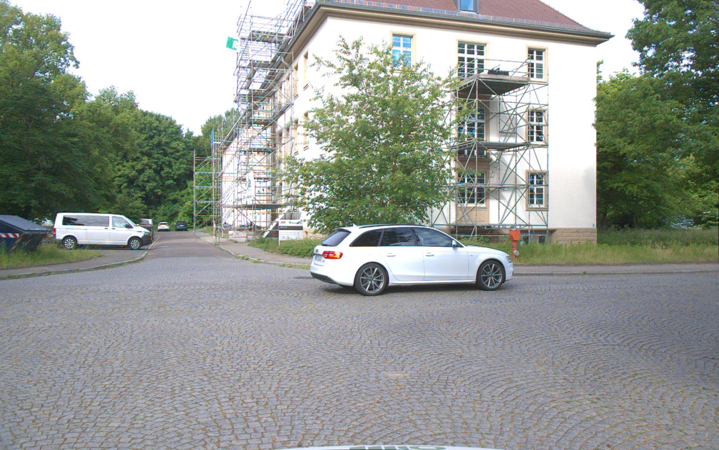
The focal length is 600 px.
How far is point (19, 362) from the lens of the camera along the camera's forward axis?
21.3 ft

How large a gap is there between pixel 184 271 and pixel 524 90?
2401cm

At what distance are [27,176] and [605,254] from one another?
48.8 meters

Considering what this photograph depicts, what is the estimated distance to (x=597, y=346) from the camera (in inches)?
301

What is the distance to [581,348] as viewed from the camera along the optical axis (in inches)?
298

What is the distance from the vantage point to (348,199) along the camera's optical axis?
26743mm

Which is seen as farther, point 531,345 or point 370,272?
point 370,272

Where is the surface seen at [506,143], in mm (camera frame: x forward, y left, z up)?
(31407, -7309, 3848)

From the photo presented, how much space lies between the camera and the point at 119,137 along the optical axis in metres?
65.4

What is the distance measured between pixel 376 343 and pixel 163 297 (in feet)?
19.2

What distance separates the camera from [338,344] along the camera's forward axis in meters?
7.49

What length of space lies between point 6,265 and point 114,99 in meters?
46.1

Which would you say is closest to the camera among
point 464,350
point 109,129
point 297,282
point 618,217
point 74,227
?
point 464,350

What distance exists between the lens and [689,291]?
43.4ft

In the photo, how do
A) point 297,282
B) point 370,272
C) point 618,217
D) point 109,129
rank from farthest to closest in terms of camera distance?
point 109,129
point 618,217
point 297,282
point 370,272

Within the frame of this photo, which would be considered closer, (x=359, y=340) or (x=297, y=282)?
(x=359, y=340)

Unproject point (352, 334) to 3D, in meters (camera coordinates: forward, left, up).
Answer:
(8.28, 0.18, -1.47)

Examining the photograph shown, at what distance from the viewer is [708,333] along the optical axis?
27.9 ft

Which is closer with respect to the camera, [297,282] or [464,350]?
[464,350]

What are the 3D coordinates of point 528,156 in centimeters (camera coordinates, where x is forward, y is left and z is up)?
(3519, -948, 362)

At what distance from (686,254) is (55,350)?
72.7 ft

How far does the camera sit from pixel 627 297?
40.4 feet

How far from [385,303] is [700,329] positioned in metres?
5.14
